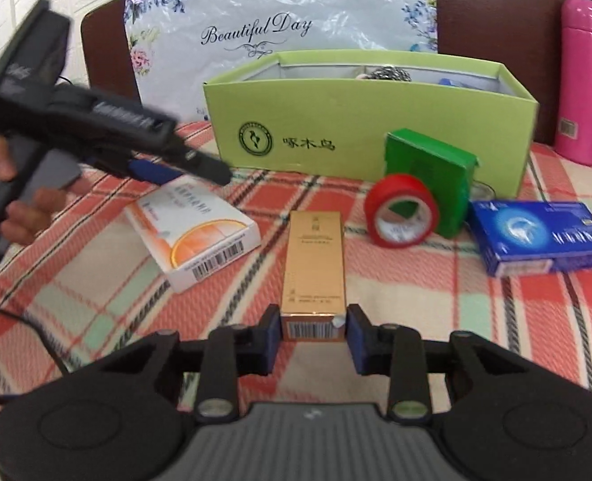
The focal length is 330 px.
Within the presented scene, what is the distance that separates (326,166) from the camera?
28.3 centimetres

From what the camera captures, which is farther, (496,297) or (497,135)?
(497,135)

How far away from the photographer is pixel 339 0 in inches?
12.93

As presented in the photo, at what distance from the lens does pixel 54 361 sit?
0.503 ft

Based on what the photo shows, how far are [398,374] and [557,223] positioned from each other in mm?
198

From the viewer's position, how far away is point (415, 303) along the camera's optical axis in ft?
0.570

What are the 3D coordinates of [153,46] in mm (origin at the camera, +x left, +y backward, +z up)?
(241, -445, 318)

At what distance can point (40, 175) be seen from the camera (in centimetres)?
17.0

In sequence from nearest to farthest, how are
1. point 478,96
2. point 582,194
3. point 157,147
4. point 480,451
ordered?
point 480,451 < point 157,147 < point 478,96 < point 582,194

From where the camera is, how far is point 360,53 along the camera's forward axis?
34.2 centimetres

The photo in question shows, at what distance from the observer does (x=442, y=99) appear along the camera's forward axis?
8.01 inches

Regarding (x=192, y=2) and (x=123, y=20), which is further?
(x=123, y=20)

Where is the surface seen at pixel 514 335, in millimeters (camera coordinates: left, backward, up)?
(-116, -144, -52)

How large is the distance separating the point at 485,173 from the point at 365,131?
0.101 m

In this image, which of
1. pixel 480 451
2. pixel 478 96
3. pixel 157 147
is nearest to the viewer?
pixel 480 451

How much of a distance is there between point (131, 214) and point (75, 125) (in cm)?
10.1

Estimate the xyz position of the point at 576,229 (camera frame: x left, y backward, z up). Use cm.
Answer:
(-19.6, -17.2, 0.6)

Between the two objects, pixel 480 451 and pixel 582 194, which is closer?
pixel 480 451

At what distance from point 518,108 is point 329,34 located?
272mm

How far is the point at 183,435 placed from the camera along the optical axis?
0.049 meters

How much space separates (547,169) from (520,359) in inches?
11.65

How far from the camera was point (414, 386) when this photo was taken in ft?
0.211

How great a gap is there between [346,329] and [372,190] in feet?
0.343
